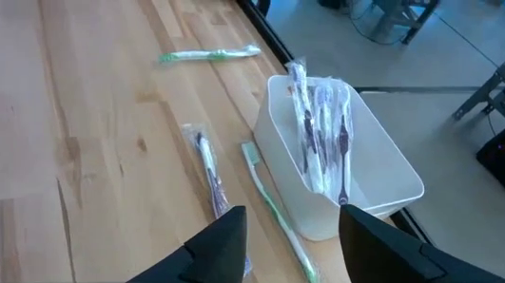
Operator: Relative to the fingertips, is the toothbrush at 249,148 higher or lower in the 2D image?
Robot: Higher
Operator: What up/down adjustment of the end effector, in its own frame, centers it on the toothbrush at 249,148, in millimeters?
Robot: 56 down
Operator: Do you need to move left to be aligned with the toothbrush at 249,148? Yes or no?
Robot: Yes
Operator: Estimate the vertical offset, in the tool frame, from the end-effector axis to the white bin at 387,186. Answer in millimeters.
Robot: 100 down
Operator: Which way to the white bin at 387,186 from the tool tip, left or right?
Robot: right
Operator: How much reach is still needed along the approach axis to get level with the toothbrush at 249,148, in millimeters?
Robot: 274
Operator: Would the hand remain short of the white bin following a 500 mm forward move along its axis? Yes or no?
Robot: No
